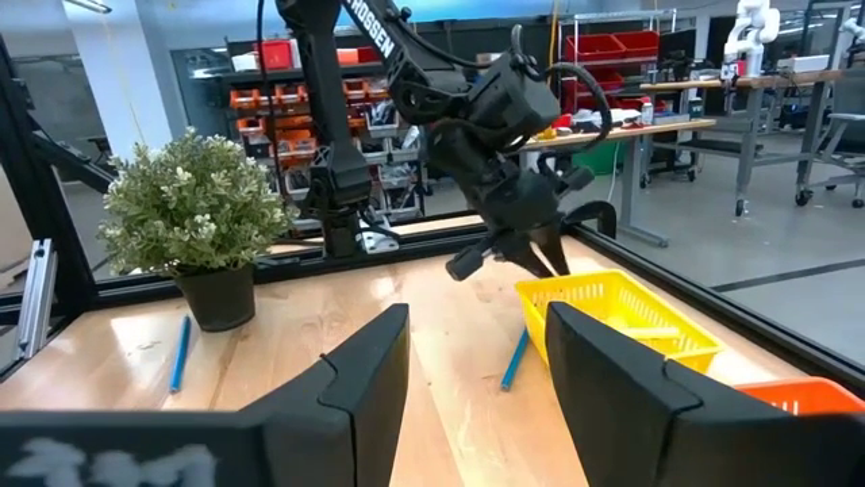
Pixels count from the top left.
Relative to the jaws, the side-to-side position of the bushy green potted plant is 253 millimetres left.
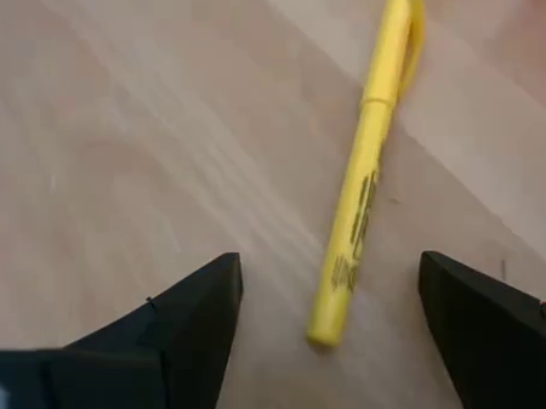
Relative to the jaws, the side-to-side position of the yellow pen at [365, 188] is 11 millimetres right.
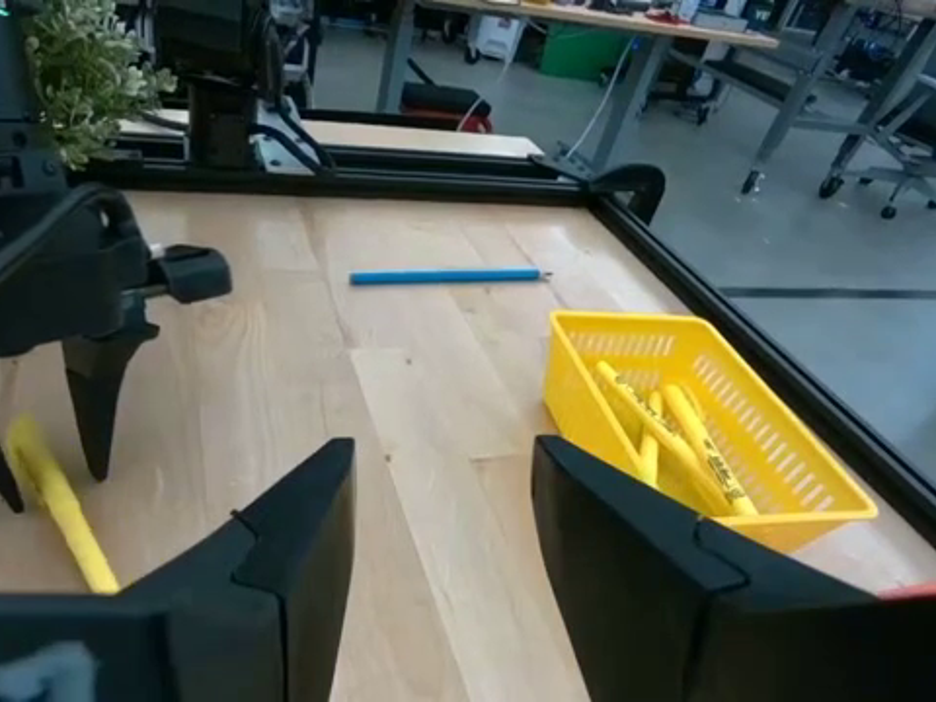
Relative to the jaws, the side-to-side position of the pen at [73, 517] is 143 millimetres left.
